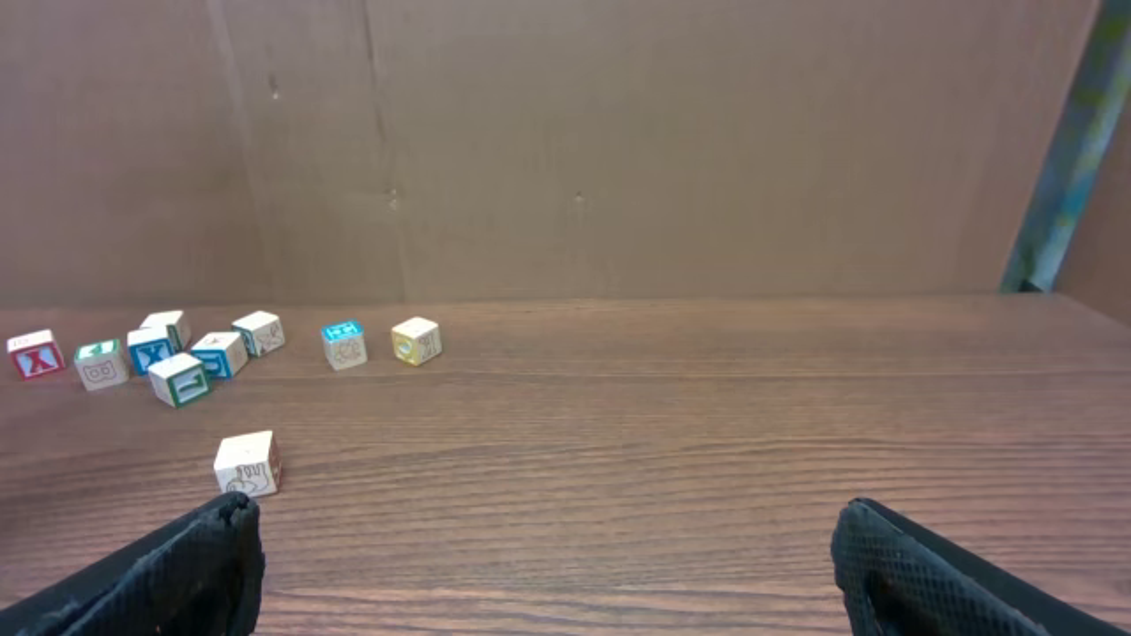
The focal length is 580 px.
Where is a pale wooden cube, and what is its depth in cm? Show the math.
Pixel: (417, 347)
Opposite edges: (393, 347), (439, 335)
Size in pixels = √((439 − 393)² + (347 − 335)²) = 48 px
True size ≈ 4.2 cm
Depth = focal length × true size / size in pixels = 580 × 4.2 / 48 = 50.8 cm
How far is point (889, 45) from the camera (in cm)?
52.0
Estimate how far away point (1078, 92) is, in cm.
53.6
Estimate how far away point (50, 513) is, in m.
0.355
